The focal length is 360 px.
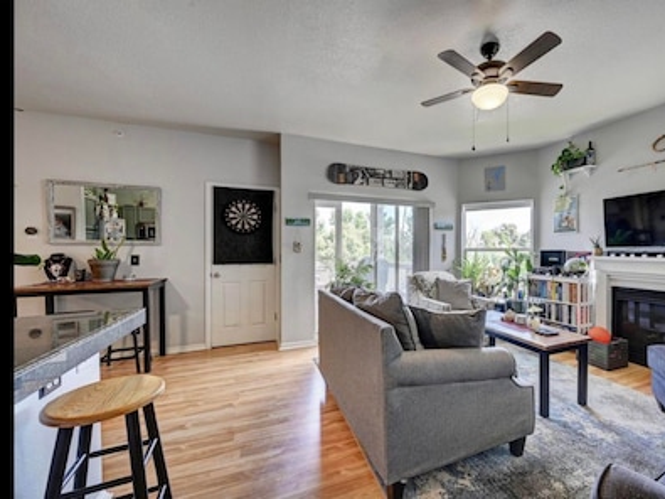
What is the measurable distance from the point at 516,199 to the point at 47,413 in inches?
184

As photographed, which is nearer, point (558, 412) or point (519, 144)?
point (558, 412)

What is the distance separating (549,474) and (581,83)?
8.85ft

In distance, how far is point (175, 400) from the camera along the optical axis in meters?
2.88

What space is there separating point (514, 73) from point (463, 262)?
3.08 m

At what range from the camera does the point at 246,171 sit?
4321 mm

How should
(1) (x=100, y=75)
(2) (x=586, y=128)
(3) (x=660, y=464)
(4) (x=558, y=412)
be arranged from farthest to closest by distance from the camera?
(2) (x=586, y=128) > (1) (x=100, y=75) > (4) (x=558, y=412) > (3) (x=660, y=464)

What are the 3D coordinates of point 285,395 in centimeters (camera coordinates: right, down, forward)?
(-34, 112, 285)

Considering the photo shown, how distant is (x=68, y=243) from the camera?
391 centimetres

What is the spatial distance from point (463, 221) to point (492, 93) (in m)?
3.09

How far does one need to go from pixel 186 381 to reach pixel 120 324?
2.00m

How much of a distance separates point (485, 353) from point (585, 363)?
111cm

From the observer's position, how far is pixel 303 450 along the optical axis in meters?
2.07

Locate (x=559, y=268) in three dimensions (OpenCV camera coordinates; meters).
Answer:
(2.62, 0.22, 3.75)

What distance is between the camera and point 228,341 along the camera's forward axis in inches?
170

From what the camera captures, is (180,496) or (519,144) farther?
(519,144)

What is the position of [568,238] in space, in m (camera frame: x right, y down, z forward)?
(2.77, -0.13, 3.82)

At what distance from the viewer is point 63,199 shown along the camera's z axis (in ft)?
12.7

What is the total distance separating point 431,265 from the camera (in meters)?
4.80

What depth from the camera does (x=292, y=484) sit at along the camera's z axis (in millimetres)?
1803

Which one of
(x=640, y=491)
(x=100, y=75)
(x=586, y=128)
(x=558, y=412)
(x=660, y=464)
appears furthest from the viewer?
(x=586, y=128)

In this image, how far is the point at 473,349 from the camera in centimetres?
177

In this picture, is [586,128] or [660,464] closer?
[660,464]
